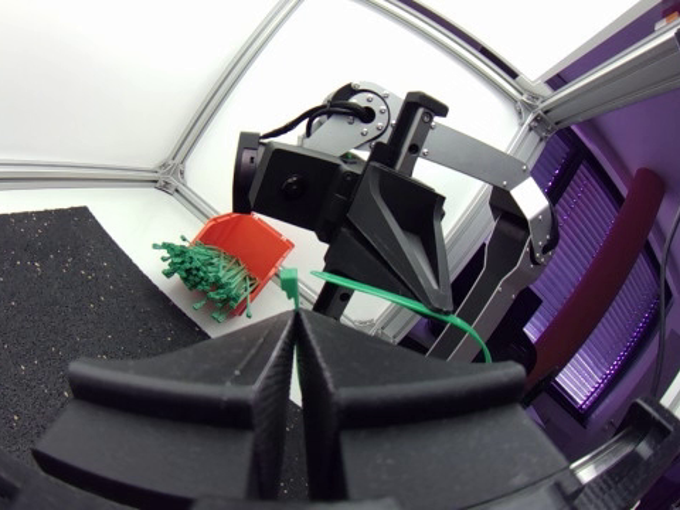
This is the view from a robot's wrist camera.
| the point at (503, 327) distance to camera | 1299 millimetres |
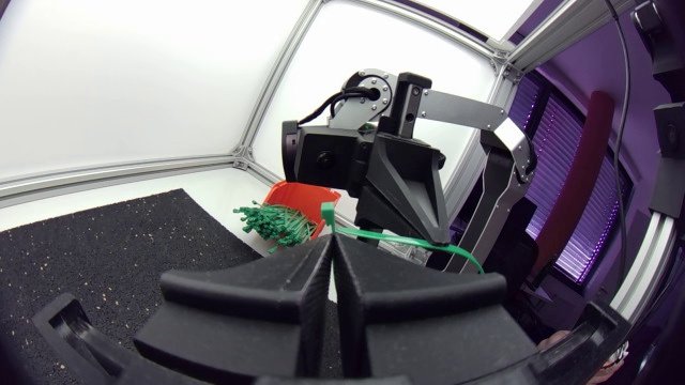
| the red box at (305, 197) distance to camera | 700 millimetres |
